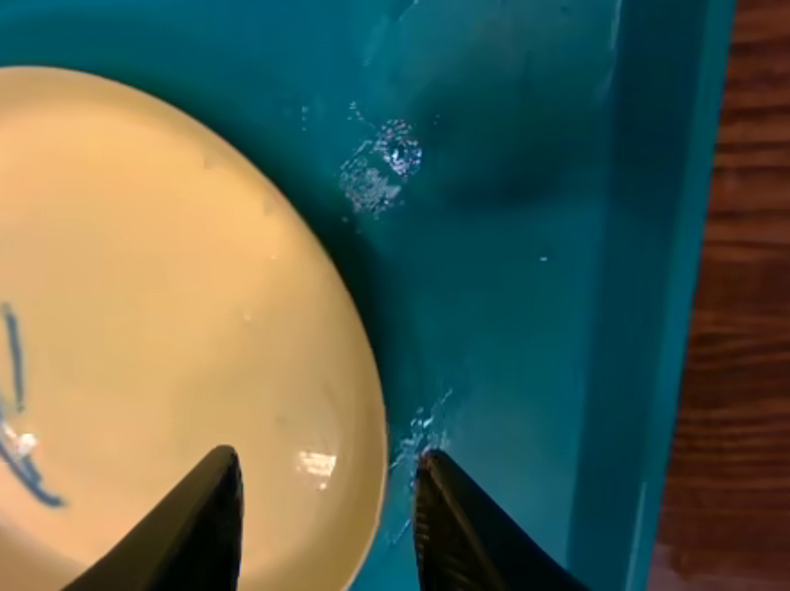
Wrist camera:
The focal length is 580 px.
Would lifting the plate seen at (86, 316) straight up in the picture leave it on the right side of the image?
No.
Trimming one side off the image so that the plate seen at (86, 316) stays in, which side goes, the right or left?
Right.
